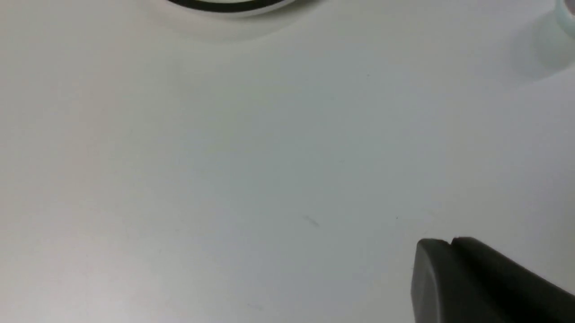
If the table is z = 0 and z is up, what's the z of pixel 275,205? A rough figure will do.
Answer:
roughly 0 centimeters
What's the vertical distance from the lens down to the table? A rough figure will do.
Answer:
roughly 27 centimeters
